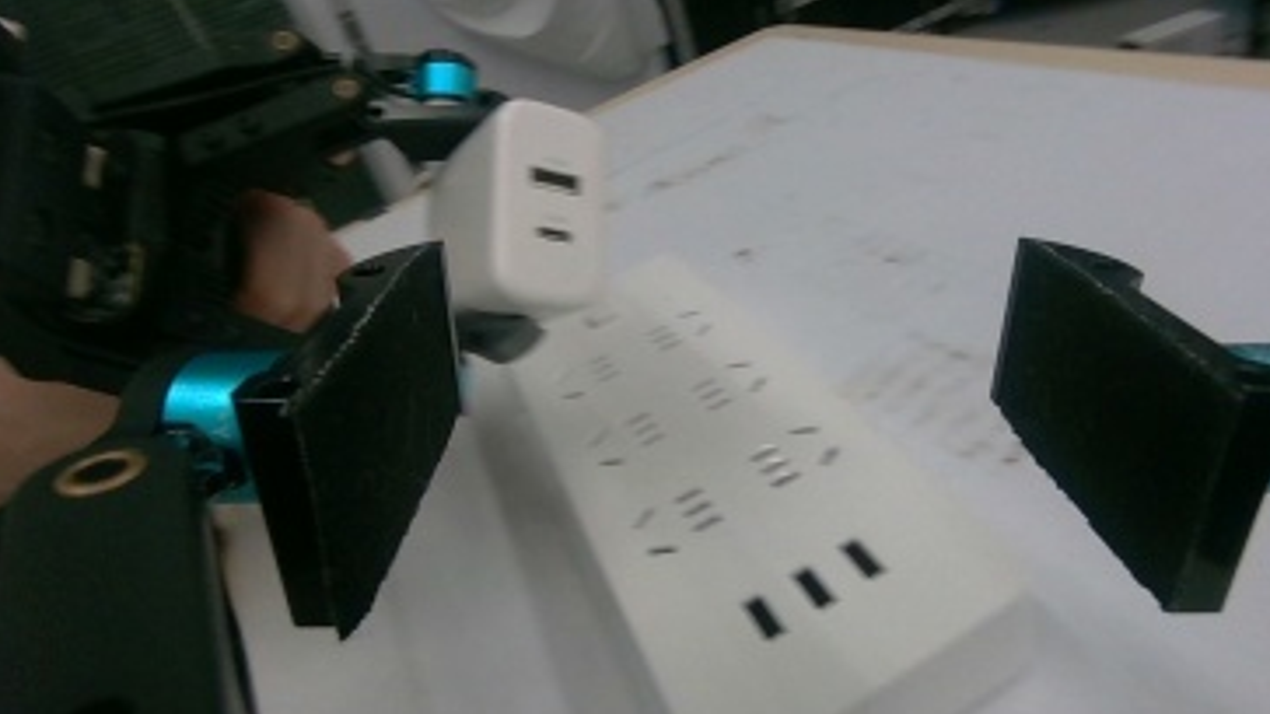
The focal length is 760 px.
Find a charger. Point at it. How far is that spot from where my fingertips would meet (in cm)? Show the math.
Where the fingertips would meet: pixel (727, 372), depth: about 11.2 cm
Charger: pixel (523, 232), depth: about 16.7 cm
Ahead = object depth - fingertip depth = 16.7 - 11.2 = 5.5 cm
Right of the fingertips: about -4.1 cm
Down from the fingertips: about -2.7 cm
Straight-line distance = sqrt(ahead^2 + right^2 + down^2) = sqrt(5.5^2 + (-4.1)^2 + (-2.7)^2) = 7.4 cm
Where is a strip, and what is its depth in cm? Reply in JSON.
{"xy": [767, 502], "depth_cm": 20.7}
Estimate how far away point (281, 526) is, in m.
0.07
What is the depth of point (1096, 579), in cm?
19.4
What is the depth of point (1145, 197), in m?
0.33
